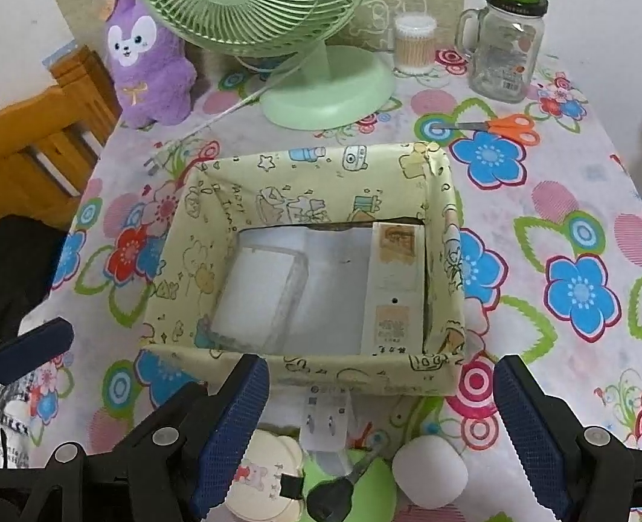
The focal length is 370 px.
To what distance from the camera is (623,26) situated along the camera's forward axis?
0.356 m

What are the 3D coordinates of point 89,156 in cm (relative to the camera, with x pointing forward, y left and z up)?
(63.7, 48.4, 20.9)

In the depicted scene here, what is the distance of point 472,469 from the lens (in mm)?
224

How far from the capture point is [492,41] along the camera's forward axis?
0.329 m

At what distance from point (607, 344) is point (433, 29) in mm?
403

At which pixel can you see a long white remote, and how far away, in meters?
(392, 292), 0.272 meters

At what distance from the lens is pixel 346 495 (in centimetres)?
22.3

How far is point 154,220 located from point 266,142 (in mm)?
158

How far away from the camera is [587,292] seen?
0.265 metres

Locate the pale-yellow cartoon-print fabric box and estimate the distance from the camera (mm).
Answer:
[202, 214], 285 mm

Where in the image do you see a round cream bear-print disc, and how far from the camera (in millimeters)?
(263,480), 235 millimeters

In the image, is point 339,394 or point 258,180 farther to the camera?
point 258,180

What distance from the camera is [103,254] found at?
0.390 metres

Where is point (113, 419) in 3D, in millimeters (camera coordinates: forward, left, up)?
(294, 206, -148)

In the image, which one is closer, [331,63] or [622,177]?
[622,177]

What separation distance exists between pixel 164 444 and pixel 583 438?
9.4cm

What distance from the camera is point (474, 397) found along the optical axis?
0.250 metres

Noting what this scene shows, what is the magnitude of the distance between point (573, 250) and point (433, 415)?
0.199 meters

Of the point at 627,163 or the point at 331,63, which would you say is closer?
the point at 331,63

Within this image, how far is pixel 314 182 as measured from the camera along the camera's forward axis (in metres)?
0.279
